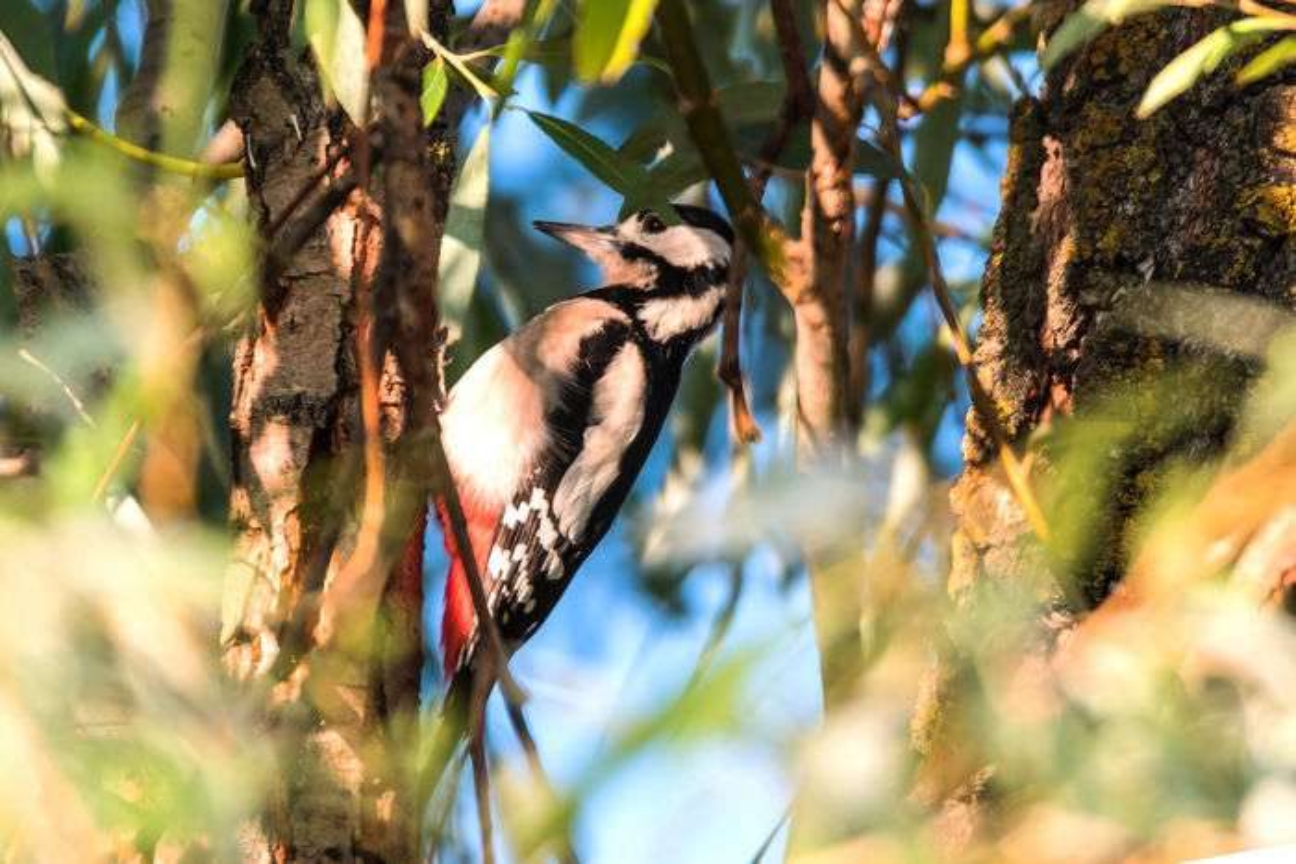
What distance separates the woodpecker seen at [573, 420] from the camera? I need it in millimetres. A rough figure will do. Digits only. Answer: 966
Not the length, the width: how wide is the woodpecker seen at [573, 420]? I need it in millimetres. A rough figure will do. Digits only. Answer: 62
